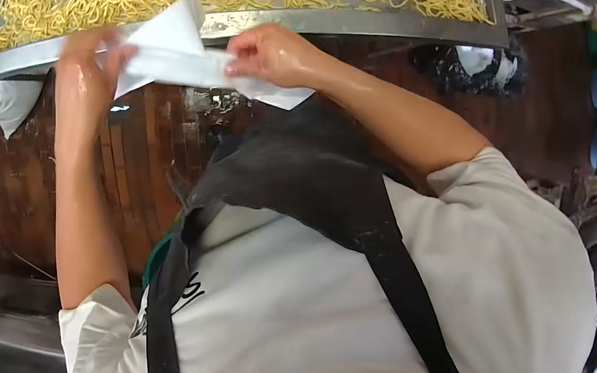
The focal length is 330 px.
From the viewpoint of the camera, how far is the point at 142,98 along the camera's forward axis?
1.367 meters

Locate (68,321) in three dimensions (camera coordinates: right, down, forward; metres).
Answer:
(-0.252, 0.164, 0.286)

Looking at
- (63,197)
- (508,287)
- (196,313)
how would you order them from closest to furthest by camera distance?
(508,287) < (196,313) < (63,197)

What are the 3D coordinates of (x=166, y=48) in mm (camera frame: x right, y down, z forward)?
(-151, -159, 337)

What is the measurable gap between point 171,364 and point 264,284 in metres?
0.089

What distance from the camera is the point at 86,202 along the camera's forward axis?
312 mm

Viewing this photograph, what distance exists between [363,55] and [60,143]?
1456 mm

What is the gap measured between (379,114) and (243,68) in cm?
17.6

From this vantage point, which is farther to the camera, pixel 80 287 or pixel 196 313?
pixel 80 287

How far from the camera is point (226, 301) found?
0.733 feet

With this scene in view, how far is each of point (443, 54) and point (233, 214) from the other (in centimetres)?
133.3

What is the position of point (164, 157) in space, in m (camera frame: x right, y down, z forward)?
(-0.603, -0.123, 1.403)

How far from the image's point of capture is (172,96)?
4.633 feet

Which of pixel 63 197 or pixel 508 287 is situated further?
pixel 63 197

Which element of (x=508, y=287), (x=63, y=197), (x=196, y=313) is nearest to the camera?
(x=508, y=287)

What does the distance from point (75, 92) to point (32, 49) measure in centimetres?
46.1

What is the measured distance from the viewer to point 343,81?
0.360 meters

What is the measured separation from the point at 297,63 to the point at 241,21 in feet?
1.006

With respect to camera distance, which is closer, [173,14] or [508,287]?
[508,287]

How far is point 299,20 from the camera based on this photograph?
0.611 meters

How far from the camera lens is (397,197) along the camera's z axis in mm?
250

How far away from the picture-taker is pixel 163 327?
0.725 ft

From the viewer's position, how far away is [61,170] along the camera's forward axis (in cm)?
30.0
